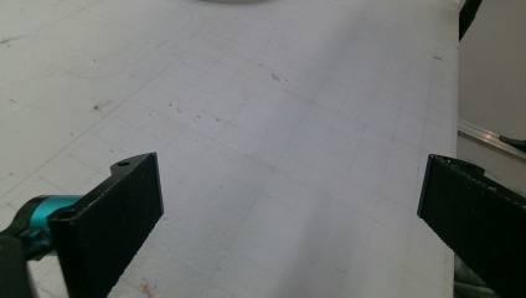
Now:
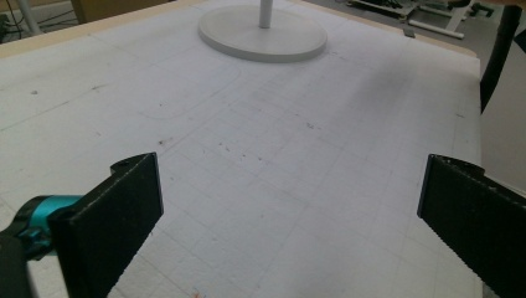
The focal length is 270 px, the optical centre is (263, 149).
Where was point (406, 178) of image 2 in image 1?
[381, 131]
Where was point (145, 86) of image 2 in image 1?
[74, 37]
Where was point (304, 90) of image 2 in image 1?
[269, 35]
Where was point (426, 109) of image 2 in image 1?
[403, 53]
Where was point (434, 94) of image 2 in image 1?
[412, 35]
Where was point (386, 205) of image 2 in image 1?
[359, 163]
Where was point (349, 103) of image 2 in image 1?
[319, 49]
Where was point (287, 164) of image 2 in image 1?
[249, 124]
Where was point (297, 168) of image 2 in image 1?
[260, 127]
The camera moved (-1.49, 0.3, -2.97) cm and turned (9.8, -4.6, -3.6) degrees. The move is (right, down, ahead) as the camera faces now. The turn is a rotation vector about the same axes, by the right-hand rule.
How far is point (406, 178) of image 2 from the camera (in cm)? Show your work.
Same point in image 1: (381, 131)
Lens distortion: small
Without the rotation = (381, 131) rotated by (-9.8, 4.6, 3.6) degrees = (408, 186)
Shift in y = 186 - 178 = 8 px, too small to triangulate
Depth ~ 24.2 cm
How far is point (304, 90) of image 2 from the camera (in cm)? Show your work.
Same point in image 1: (269, 35)
Lens distortion: small
Without the rotation = (269, 35) rotated by (-9.8, 4.6, 3.6) degrees = (295, 87)
Shift in x = 295 - 304 = -9 px, too small to triangulate
Depth ~ 33.1 cm
